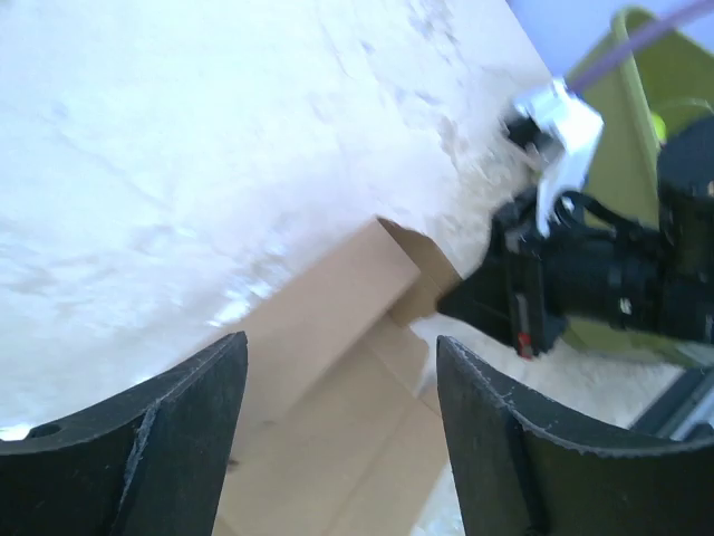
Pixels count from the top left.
Verify: the spot at pixel <1, 385> has smaller depth from the camera than the spot at pixel <599, 433>.
A: No
B: Yes
A
Verify: the spot at pixel <360, 367> has smaller depth from the camera than the spot at pixel <694, 274>.
A: Yes
B: No
B
I want to know how far the spot at pixel <257, 258> is from the camera.
A: 36.0 centimeters
B: 19.6 centimeters
A
what is distance of the spot at pixel <412, 304> to the camera
A: 37.2 centimeters
B: 25.4 centimeters
A
Say the depth of the spot at pixel <385, 341>.
A: 20.2 centimeters
B: 10.7 centimeters
C: 38.4 centimeters
C
